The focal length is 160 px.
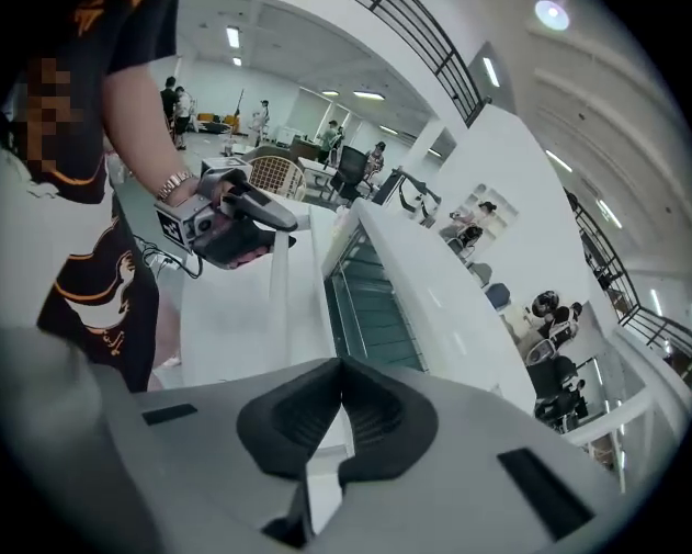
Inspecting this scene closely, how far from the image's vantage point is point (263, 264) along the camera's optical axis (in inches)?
15.66

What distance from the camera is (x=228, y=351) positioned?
0.774 feet

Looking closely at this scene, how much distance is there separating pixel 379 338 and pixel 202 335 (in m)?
0.348

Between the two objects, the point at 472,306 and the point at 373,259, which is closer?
the point at 472,306

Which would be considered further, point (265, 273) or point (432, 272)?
point (265, 273)

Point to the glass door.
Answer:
[373,308]

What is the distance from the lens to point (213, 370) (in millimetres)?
203

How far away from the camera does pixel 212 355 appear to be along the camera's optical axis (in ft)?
0.710

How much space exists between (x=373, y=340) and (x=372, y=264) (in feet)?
0.552

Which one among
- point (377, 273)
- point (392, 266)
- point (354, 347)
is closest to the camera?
point (392, 266)

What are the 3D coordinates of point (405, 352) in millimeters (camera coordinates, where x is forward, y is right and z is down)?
(343, 133, 170)

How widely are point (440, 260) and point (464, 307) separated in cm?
9.1

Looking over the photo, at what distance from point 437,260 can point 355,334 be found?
0.643ft

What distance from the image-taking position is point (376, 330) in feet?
1.158

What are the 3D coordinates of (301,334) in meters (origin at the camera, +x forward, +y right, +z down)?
(0.313, -0.089, 0.113)

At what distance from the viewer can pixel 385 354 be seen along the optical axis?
0.323 metres

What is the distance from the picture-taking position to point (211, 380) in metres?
0.191

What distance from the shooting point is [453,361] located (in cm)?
12.0
